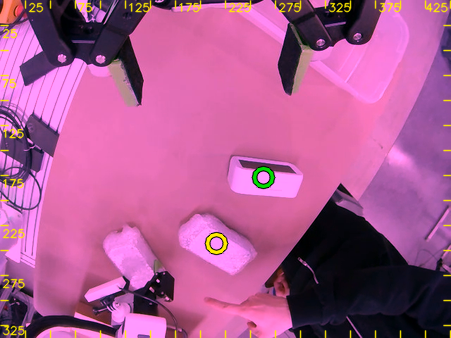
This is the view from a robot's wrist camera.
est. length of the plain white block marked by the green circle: 139 mm
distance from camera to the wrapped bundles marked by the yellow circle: 506 mm
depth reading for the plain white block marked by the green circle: 449 mm
